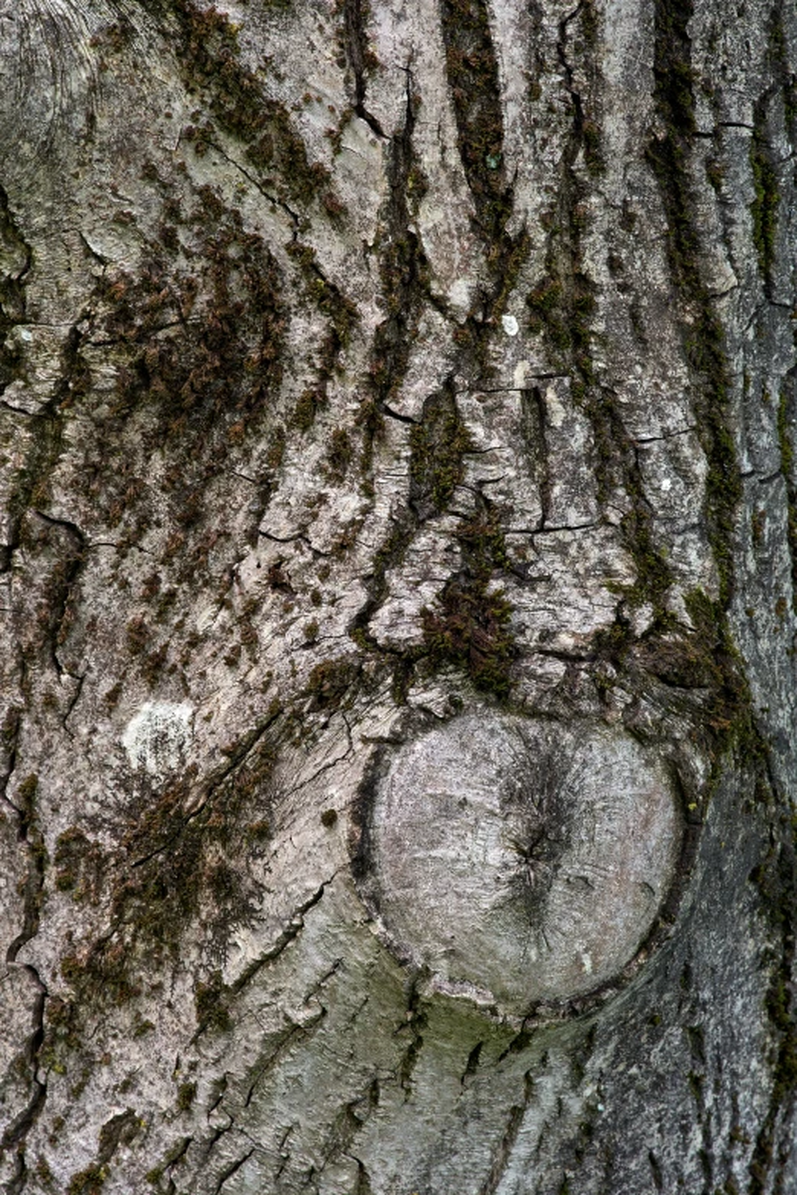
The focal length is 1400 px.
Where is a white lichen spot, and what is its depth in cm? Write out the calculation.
Pixel: (159, 736)
Opposite edges: (136, 769), (183, 702)
Size in the image = √((183 − 136)² + (769 − 702)²) = 82 px
Actual size ≈ 3.2 cm
Distance from the camera = focal length × actual size / size in the image = 1400 × 3.2 / 82 = 54.6 cm
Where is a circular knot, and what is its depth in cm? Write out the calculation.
Pixel: (519, 856)
Opposite edges: (361, 881), (678, 829)
Size in the image = √((678 − 361)² + (881 − 829)²) = 321 px
Actual size ≈ 11.8 cm
Distance from the camera = focal length × actual size / size in the image = 1400 × 11.8 / 321 = 51.5 cm
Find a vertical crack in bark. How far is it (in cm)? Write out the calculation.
Pixel: (538, 447)
Opposite edges: (532, 389), (547, 524)
Size in the image = √((547 − 532)² + (524 − 389)²) = 136 px
Actual size ≈ 5.3 cm
Distance from the camera = focal length × actual size / size in the image = 1400 × 5.3 / 136 = 54.6 cm
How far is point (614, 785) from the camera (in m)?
0.520
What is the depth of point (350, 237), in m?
0.543
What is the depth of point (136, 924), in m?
0.550
